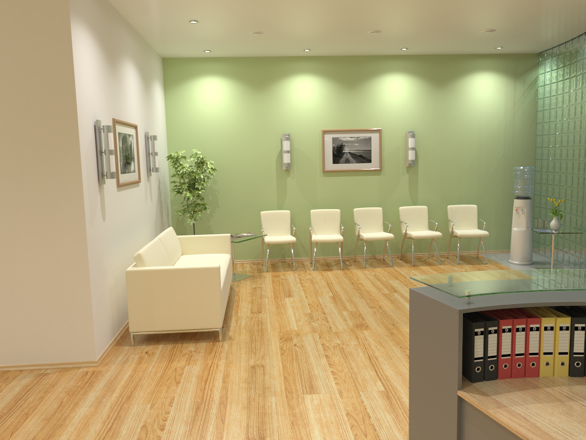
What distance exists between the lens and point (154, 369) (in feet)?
14.0

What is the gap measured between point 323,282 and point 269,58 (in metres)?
3.70

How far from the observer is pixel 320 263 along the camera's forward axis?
8.31m

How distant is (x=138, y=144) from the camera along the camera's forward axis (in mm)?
6228

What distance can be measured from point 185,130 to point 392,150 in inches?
134

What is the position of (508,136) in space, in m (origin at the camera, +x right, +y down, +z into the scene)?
(3.64, -1.41, 8.58)

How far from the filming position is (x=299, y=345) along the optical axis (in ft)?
15.5

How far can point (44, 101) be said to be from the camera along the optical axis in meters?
4.09

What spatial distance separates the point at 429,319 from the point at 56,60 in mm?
3495

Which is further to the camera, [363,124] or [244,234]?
[363,124]

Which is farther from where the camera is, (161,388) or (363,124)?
(363,124)

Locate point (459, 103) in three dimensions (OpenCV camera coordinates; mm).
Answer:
(2768, -1939, 8451)

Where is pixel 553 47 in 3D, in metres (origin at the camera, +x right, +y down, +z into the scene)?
(4.10, -2.71, 7.98)

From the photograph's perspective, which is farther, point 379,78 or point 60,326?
point 379,78

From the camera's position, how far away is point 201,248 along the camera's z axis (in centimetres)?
672

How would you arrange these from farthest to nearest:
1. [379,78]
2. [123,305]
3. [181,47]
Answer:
[379,78] → [181,47] → [123,305]

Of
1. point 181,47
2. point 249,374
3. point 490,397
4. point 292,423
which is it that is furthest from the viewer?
point 181,47

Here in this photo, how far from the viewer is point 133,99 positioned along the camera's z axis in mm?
6038

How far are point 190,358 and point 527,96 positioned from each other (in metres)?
7.10

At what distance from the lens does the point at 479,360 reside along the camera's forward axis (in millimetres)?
2298

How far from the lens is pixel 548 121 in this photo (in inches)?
323

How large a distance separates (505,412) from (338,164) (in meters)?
6.62

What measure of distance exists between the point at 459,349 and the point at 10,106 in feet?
12.6
